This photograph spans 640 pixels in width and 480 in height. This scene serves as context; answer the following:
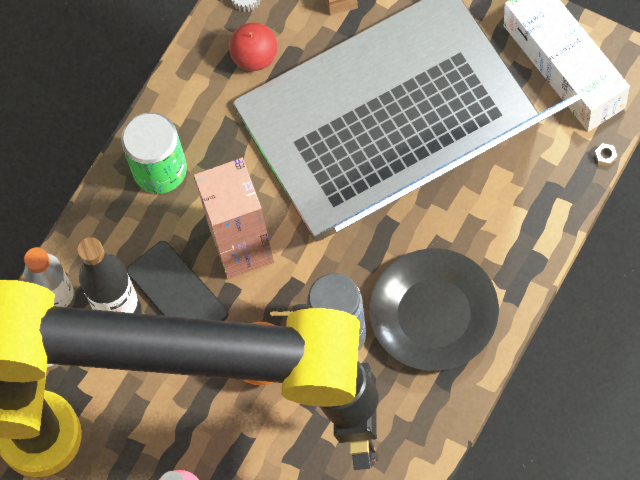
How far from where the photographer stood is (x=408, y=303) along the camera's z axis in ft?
8.53

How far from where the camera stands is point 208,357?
2.18 metres

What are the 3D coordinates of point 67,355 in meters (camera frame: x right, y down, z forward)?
(-0.274, 0.125, 2.148)

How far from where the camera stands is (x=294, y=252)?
2.64 meters

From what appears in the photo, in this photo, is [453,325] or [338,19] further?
[338,19]

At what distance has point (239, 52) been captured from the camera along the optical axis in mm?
2695

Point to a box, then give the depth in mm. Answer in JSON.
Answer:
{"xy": [234, 217], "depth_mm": 2455}

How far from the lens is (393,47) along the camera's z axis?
272.8 centimetres

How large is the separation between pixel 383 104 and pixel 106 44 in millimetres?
971

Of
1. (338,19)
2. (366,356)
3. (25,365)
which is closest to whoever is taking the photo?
(25,365)

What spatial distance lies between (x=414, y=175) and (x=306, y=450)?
0.40 m

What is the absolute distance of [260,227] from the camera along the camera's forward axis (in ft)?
8.24

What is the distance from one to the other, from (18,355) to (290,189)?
0.65 meters

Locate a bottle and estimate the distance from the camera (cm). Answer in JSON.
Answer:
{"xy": [49, 276], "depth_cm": 252.3}

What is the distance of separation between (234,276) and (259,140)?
0.20m

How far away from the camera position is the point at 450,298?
2.60 meters

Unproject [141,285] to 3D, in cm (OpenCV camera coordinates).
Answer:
(-23.7, 6.0, 262.8)

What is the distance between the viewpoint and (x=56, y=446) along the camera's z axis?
8.289 feet

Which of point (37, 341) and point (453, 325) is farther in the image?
point (453, 325)
